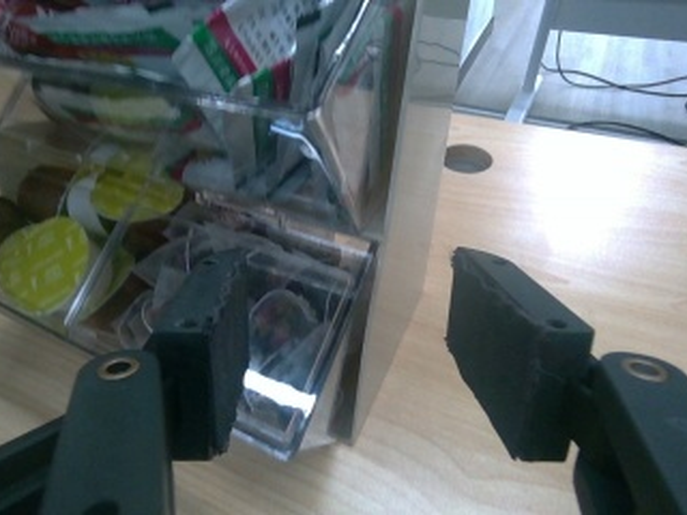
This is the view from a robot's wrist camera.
> how far between the capsules at (44, 258) and the spot at (557, 192)
I need it in cm.
Approximately 39.0 cm
> The capsules at (44, 258) is it farther from camera than the spot at (638, 217)?
No
> Determine the additional camera distance of the spot at (445, 301) over the spot at (91, 48). I need it in cm.
Approximately 17.1 cm
> Distance of the spot at (454, 144) relative to the spot at (621, 48)? I need it in cm.
Approximately 223.9 cm
> From where this photo was taken, how far away is the spot at (557, 192)? I need it in cm.
Approximately 41.5 cm
> What's the straight distance from the spot at (638, 217) over to the spot at (91, 48)? I need it in cm.
Approximately 40.1 cm
